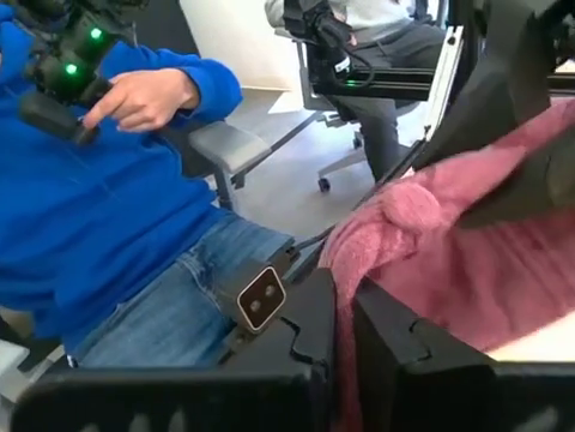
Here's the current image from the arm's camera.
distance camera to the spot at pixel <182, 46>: 2060mm
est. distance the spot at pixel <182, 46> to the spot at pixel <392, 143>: 1325mm
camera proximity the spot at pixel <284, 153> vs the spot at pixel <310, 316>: The spot at pixel <310, 316>
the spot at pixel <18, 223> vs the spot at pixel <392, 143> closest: The spot at pixel <18, 223>
